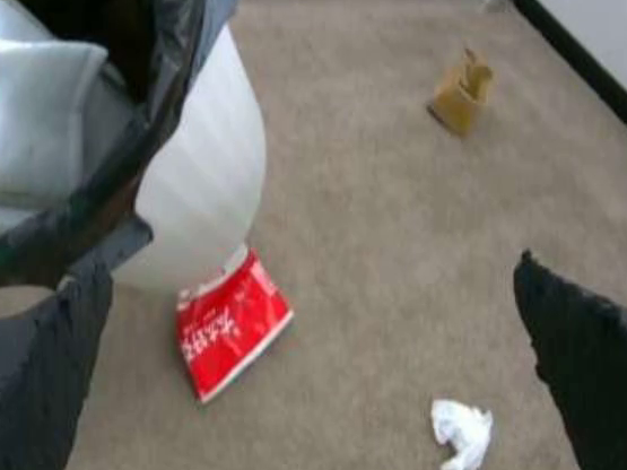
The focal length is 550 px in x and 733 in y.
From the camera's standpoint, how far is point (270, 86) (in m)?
1.020

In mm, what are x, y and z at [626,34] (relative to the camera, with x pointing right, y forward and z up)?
(823, 1557, 393)

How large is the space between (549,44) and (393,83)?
72.7cm

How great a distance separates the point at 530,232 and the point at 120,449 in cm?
82.8

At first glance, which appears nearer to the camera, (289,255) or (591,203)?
(289,255)

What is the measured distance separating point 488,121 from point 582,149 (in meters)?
0.276

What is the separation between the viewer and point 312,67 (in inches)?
43.74

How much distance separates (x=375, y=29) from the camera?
1.315 m

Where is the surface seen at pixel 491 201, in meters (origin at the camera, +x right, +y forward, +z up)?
(0.337, 1.087, 0.045)

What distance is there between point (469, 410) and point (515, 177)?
1.860 feet

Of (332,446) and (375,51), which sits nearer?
(332,446)

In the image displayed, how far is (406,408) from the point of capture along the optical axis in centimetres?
72.2

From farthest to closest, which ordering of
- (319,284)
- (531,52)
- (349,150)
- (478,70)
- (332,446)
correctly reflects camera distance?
(531,52)
(478,70)
(349,150)
(319,284)
(332,446)

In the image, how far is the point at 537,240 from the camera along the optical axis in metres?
1.074

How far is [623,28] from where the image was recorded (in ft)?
5.131

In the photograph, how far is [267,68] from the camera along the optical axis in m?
1.049

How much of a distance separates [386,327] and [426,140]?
42.4 cm

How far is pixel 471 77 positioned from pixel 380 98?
8.66 inches

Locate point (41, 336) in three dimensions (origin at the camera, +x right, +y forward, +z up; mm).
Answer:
(-49, 94, -13)

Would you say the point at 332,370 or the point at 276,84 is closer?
the point at 332,370

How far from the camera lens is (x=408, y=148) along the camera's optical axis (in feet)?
3.553

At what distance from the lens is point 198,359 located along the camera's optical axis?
613 millimetres

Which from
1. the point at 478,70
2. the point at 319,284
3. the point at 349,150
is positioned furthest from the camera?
the point at 478,70
